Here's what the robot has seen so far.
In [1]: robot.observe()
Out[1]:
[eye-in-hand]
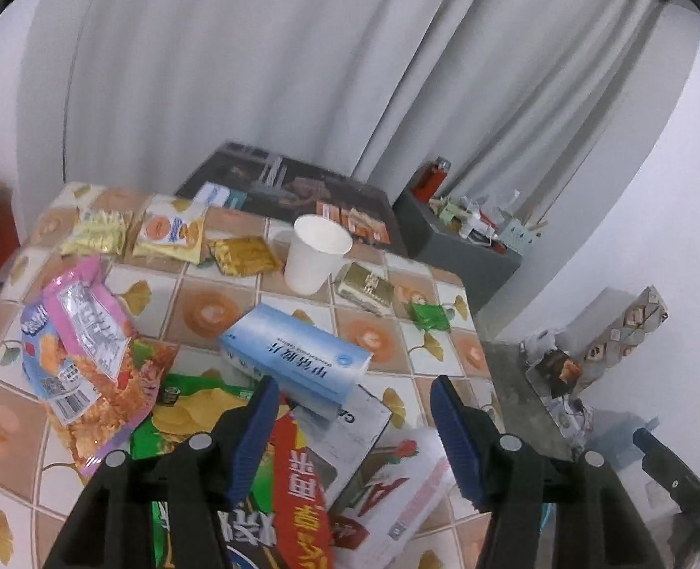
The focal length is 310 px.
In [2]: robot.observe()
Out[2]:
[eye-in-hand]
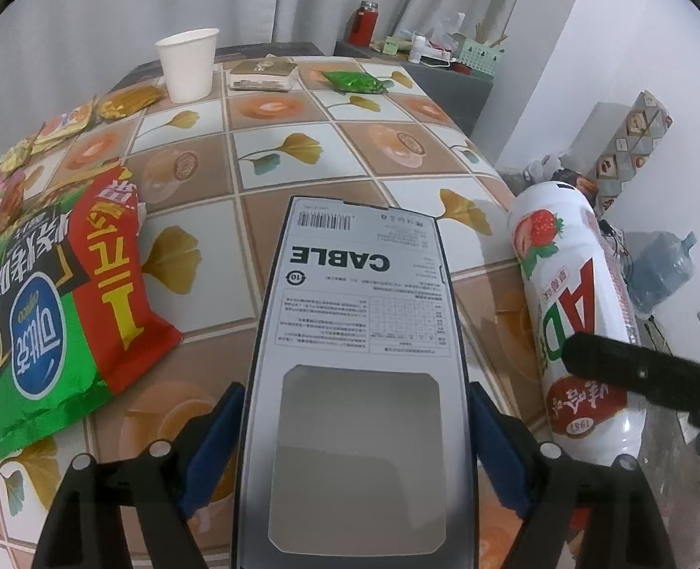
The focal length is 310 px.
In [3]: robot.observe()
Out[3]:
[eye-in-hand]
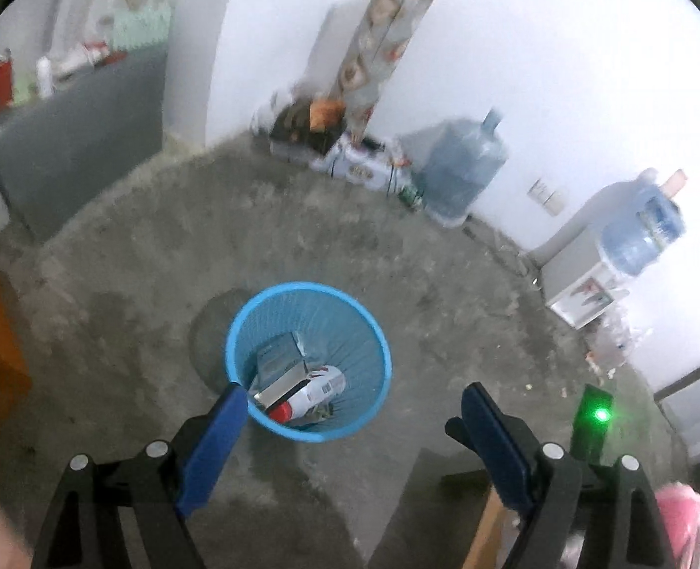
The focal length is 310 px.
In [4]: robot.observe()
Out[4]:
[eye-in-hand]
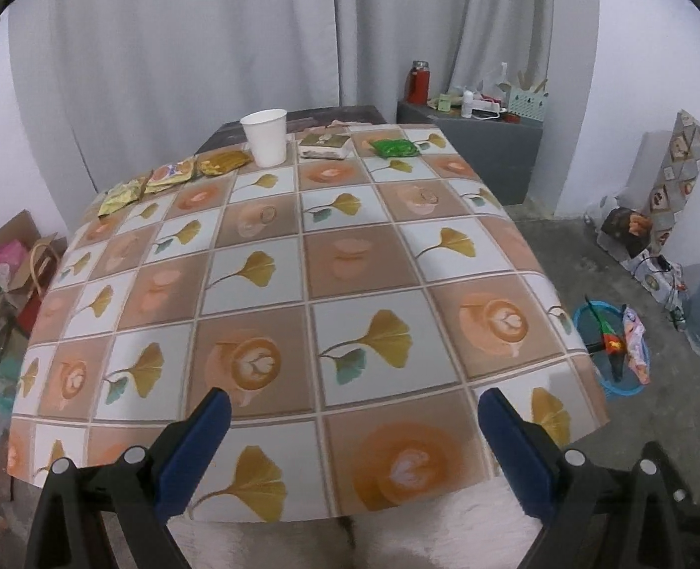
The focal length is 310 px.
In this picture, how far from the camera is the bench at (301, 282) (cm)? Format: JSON {"estimate_cm": 26.3}
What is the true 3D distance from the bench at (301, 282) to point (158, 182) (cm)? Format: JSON {"estimate_cm": 37.4}
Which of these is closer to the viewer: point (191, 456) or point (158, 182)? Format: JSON {"estimate": "point (191, 456)"}
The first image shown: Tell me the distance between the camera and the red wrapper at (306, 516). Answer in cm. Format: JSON {"estimate_cm": 14.2}
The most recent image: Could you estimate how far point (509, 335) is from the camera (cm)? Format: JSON {"estimate_cm": 21.3}
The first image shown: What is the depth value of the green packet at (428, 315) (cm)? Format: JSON {"estimate_cm": 44.1}
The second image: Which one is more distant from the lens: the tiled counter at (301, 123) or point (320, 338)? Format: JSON {"estimate": "tiled counter at (301, 123)"}
